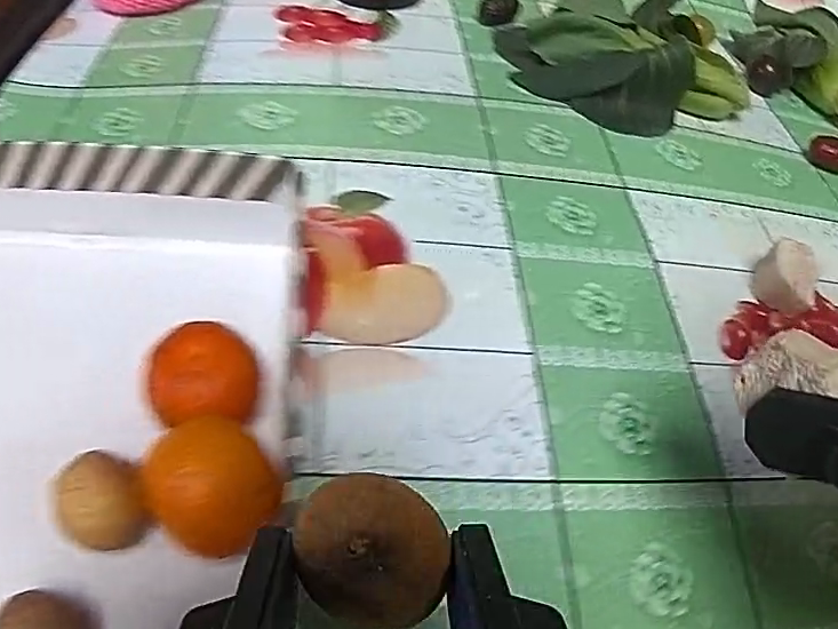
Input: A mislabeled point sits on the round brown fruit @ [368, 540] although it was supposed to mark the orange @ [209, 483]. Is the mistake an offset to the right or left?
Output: right
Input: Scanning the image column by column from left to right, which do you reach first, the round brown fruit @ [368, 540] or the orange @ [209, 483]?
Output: the orange
